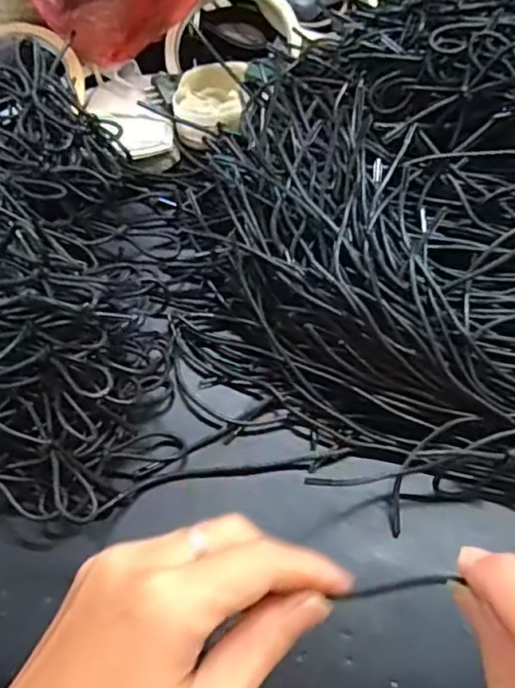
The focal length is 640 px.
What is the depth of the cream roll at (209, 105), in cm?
40.0
